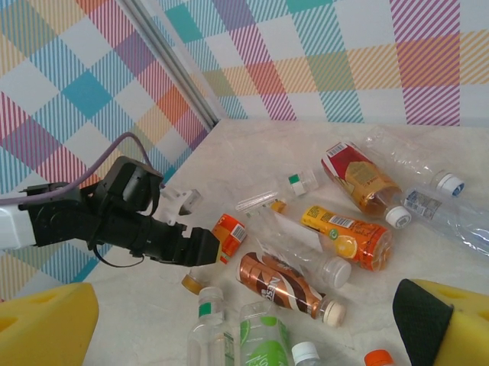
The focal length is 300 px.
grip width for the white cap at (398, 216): 30 millimetres
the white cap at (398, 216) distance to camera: 420 millimetres
